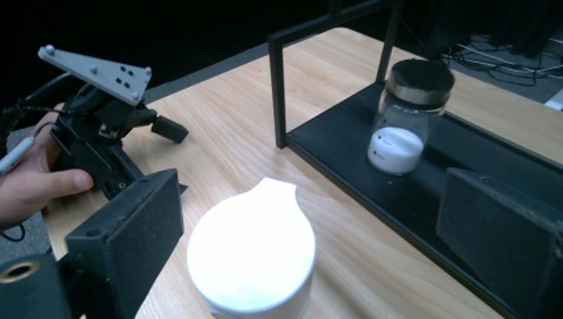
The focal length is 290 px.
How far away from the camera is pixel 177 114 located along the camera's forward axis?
41.6 cm

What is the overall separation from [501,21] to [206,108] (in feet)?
7.29

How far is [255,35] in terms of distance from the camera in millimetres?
1599

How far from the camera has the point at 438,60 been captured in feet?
5.71

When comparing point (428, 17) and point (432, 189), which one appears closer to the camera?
point (432, 189)

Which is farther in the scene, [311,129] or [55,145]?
[311,129]

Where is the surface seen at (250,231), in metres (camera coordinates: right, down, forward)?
(-0.014, 0.033, 0.135)

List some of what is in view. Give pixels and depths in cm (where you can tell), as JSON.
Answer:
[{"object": "white container", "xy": [250, 255], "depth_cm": 12.7}, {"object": "glass jar", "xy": [404, 118]}]

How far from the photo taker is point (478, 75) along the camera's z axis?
164.0 cm

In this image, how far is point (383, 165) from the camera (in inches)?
12.05

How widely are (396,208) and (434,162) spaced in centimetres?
8.4

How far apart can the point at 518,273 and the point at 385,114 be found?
224 mm

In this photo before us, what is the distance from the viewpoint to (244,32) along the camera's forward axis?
154.0 cm

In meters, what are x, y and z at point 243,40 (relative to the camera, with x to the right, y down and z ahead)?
(-0.200, -0.652, 1.564)

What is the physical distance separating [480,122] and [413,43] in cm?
140.9

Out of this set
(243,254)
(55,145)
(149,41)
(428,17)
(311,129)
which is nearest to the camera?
(243,254)

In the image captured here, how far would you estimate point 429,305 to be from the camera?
233 millimetres

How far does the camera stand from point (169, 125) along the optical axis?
1.156ft
